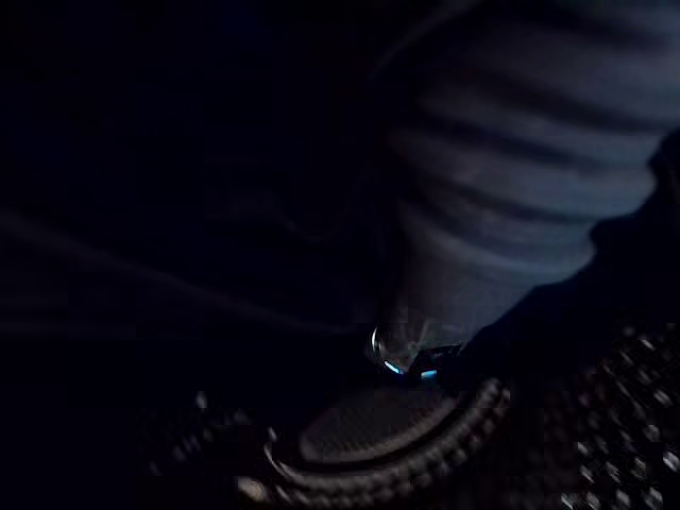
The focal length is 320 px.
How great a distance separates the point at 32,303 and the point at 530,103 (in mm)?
132

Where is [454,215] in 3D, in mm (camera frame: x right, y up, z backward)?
(23, 11, -70)

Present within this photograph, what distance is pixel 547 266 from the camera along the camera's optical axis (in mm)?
71

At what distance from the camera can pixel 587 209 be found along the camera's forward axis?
66mm

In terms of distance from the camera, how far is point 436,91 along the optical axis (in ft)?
0.209

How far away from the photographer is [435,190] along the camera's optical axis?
7.0 cm

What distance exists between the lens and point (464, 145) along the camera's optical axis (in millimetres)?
64

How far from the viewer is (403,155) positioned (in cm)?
7.3

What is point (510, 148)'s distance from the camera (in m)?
0.061

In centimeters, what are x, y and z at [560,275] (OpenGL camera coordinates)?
(4.8, -0.3, -7.3)

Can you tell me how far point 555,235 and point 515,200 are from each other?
0.045 feet

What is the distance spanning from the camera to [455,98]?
62mm

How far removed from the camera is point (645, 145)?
60 millimetres

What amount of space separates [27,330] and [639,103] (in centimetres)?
15.5

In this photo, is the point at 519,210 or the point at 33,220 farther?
the point at 33,220

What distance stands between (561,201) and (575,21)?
0.030 metres

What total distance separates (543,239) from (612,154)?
0.063 ft

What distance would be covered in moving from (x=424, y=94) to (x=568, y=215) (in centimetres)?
3.8

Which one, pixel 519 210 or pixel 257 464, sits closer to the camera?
pixel 519 210

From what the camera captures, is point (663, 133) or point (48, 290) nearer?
point (663, 133)

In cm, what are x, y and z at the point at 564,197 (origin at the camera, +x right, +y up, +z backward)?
(4.2, 1.3, -6.4)
